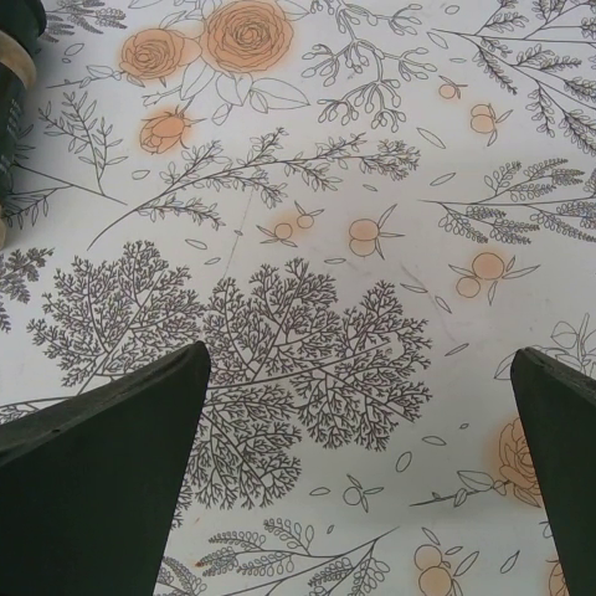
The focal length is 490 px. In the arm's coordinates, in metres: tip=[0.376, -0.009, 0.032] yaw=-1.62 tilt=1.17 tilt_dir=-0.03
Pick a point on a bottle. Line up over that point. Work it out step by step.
Bottle: pixel (4, 30)
Where the gripper would land: (361, 369)
Error right in the image ≈ -0.131 m
Error up in the image ≈ 0.118 m
Image right, in the arm's axes = (cos(yaw), sin(yaw)) = (cos(-1.62), sin(-1.62)) = (-0.049, -0.999)
Image up, in the arm's axes = (-sin(yaw), cos(yaw)) = (0.999, -0.049)
Move = error right × image right + error up × image up = -0.131 × (-0.049, -0.999) + 0.118 × (0.999, -0.049) = (0.124, 0.125) m
Goal = tip + move = (0.376, -0.009) + (0.124, 0.125) = (0.500, 0.116) m
Length of the move = √(0.124² + 0.125²) = 0.176 m
Lined up already (within 0.02 m)? 0.176 ≥ 0.02, so no
